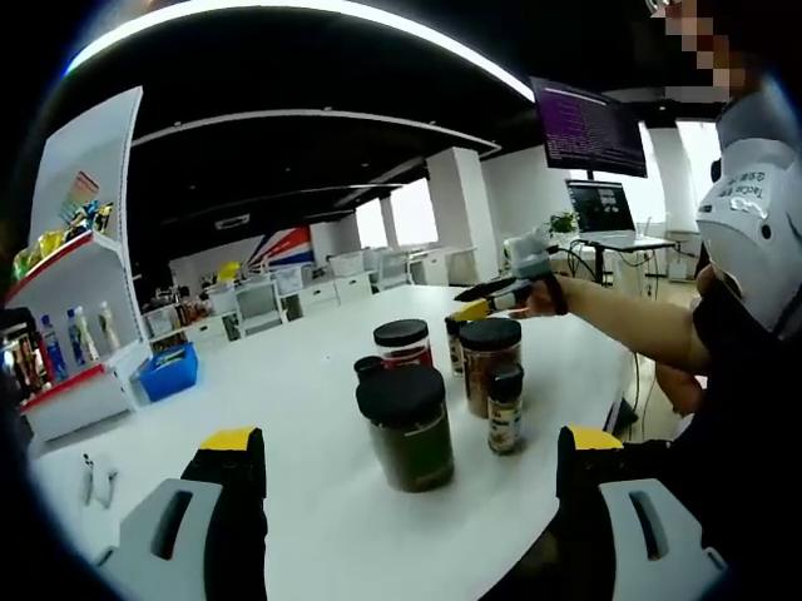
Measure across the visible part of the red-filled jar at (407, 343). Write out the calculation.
Physical span ≈ 7.5 cm
Opposite edges: (377, 347), (428, 341)
Apparent span = sqrt((428 - 377)^2 + (347 - 341)^2) = 51 px
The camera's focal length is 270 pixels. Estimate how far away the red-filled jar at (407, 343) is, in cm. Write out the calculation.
Depth = focal length * physical span / apparent span = 270 * 7.5 / 51 = 39.7 cm
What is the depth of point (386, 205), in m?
5.708
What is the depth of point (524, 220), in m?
4.679
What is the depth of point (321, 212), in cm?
582.3
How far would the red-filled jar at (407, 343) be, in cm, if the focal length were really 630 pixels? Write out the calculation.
Depth = focal length * physical span / apparent span = 630 * 7.5 / 51 = 92.6 cm
